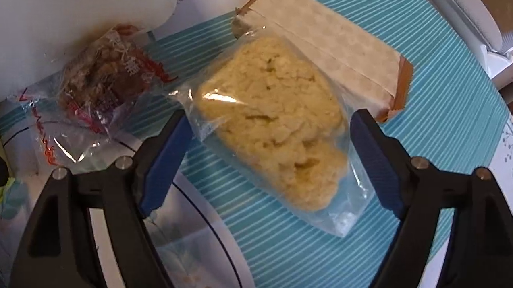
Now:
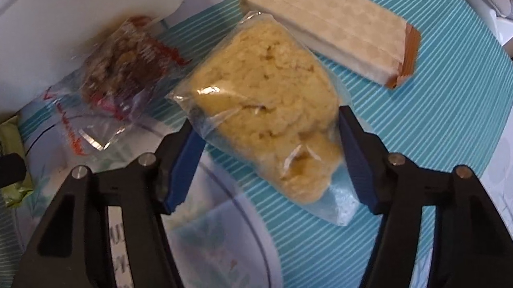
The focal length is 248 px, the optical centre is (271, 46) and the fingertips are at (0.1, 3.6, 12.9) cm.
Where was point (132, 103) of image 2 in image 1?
[110, 117]
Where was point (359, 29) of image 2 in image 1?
[353, 60]
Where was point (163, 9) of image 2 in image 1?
[152, 19]
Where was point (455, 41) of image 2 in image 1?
[447, 75]
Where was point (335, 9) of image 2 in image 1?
[330, 38]
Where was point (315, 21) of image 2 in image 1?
[309, 48]
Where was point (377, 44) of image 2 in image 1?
[370, 76]
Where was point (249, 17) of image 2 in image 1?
[250, 31]
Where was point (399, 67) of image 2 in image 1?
[391, 101]
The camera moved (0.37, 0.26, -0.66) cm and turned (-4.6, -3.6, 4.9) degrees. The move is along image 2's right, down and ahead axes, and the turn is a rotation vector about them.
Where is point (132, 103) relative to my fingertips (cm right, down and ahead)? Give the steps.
In image 1: (110, 117)
Lens distortion: too large to triangulate
Estimated depth: about 11.6 cm
Right of the camera: about -7.5 cm
Down from the camera: about 3.1 cm
Offset = (right, down, depth) - fingertips = (-7.5, 3.1, 11.6) - (0.1, 3.6, 12.9) = (-7.6, -0.5, -1.3) cm
If I closed now, would that point be between the fingertips? no
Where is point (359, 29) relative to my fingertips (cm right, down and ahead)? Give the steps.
In image 1: (353, 60)
Lens distortion: too large to triangulate
Estimated depth: about 15.6 cm
Right of the camera: about 5.8 cm
Down from the camera: about -1.1 cm
Offset = (right, down, depth) - fingertips = (5.8, -1.1, 15.6) - (0.1, 3.6, 12.9) = (5.7, -4.7, 2.7) cm
If I closed now, would that point be between the fingertips? no
